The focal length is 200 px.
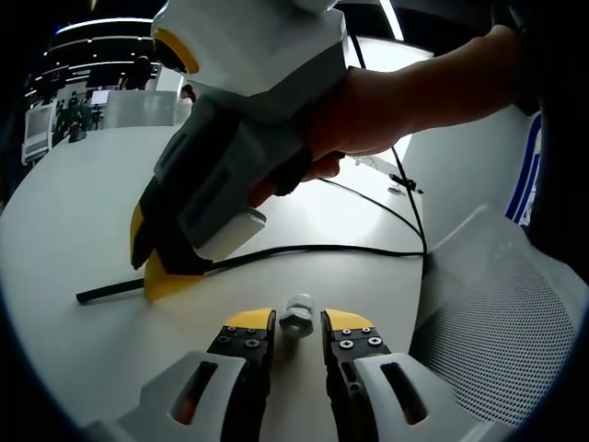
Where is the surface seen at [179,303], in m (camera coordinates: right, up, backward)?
(-0.083, -0.056, -0.109)

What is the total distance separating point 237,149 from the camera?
2.71 inches

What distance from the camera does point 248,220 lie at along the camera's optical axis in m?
0.08

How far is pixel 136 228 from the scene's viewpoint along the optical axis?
0.09 m

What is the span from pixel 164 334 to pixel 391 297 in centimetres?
21.2

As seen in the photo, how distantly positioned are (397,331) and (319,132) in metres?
0.18

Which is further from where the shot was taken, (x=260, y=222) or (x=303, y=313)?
(x=303, y=313)

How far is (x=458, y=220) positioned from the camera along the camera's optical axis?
1.74m

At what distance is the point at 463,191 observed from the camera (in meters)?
1.64

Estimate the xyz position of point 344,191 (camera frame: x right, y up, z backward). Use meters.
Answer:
(0.127, 0.083, -0.514)

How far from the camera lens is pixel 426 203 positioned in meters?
1.99

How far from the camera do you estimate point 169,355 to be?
7.5cm

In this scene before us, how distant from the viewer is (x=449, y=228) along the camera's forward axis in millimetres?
1836

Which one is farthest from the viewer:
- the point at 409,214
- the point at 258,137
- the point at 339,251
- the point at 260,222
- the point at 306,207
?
the point at 409,214

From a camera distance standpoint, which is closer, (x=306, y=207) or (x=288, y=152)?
(x=288, y=152)

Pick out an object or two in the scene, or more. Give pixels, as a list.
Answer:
- small white plastic cable gland (298, 312)

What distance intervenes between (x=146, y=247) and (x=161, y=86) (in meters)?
6.36

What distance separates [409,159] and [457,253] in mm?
2205
